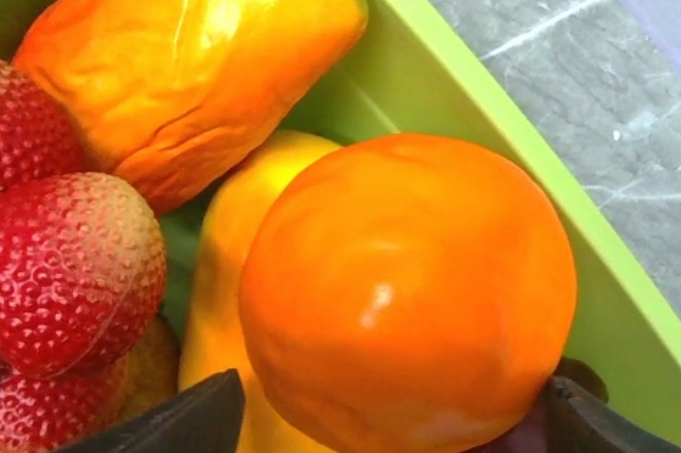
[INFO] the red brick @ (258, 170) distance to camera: Not in this picture.
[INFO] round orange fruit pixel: (409, 285)
